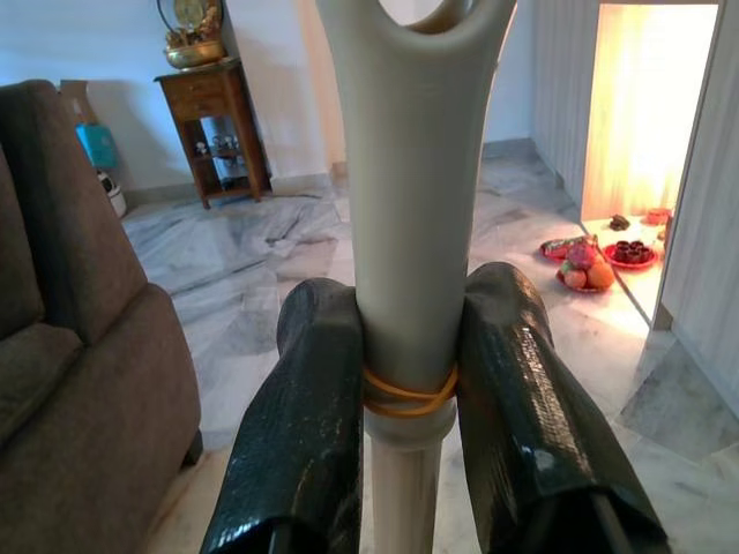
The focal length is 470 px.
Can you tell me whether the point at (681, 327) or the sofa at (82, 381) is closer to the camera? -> the sofa at (82, 381)
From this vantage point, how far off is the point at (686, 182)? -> 115.1 cm
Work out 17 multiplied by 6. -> 17 multiplied by 6 is 102.
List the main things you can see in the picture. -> A pale pole with an orange band, two black gripper fingers, a brown sofa, a small wooden cabinet with a golden bowl on top, and plates of fruit and other items on a marble-look floor.
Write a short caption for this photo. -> Gripper holding a pale pole indoors
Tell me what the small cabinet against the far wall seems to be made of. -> It seems to be made of brown wood.
